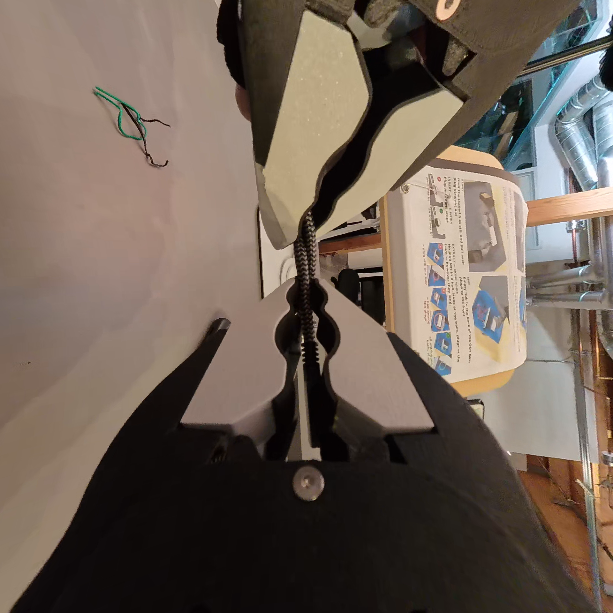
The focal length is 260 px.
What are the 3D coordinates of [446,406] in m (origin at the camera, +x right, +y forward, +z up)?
(0.038, 0.069, -0.027)

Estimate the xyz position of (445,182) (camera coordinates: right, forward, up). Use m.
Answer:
(0.182, 0.337, 0.162)

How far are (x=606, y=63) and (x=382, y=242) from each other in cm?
192.2

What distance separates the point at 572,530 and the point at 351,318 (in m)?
7.239

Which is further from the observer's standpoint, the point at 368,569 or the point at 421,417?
the point at 421,417

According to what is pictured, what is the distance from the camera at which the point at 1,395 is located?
121mm

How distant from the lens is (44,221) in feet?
0.457

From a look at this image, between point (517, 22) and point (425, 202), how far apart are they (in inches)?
10.72

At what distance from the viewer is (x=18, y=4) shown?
135 millimetres

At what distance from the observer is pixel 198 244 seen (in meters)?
0.239

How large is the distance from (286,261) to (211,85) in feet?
0.693

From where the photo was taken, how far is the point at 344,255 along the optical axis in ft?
12.905

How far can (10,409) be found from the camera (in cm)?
12.3

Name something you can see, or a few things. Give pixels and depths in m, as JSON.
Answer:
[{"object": "screw", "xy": [307, 487], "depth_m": 0.052}]

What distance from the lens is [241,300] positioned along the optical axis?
293 mm

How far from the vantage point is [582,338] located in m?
3.258

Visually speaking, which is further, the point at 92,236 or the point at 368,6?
the point at 92,236

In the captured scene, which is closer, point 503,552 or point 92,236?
point 503,552
